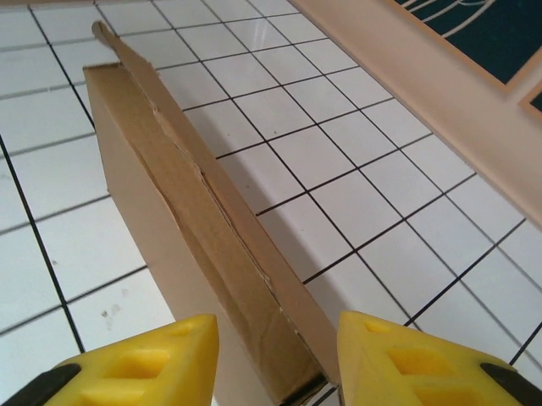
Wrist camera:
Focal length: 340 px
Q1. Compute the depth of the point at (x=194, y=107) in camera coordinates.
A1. roughly 19.4 inches

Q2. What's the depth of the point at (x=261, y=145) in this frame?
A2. roughly 18.8 inches

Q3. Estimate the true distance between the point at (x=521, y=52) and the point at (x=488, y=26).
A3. roughly 2.5 inches

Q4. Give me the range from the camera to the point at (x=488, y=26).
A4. roughly 19.8 inches

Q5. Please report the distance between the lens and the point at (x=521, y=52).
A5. roughly 18.9 inches

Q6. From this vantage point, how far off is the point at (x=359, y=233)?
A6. roughly 16.9 inches

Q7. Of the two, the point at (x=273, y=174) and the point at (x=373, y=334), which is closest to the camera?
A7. the point at (x=373, y=334)

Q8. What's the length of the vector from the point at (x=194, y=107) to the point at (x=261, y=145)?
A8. roughly 4.6 inches

